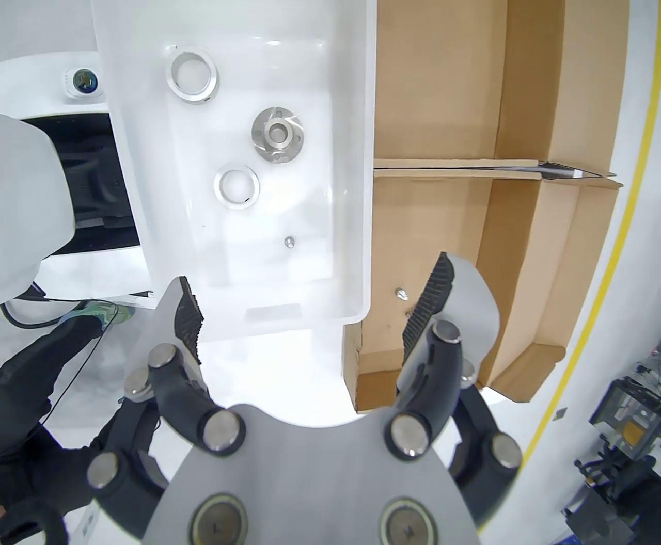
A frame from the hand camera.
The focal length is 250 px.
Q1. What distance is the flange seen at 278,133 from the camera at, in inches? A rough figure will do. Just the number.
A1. 10

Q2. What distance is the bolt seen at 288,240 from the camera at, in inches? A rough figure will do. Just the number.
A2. 12

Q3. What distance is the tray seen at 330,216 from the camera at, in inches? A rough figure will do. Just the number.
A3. 12

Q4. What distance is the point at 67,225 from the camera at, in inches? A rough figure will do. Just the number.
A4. 12

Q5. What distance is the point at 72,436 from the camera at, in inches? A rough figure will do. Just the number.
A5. 46

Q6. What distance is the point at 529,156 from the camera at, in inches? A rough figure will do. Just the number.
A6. 11

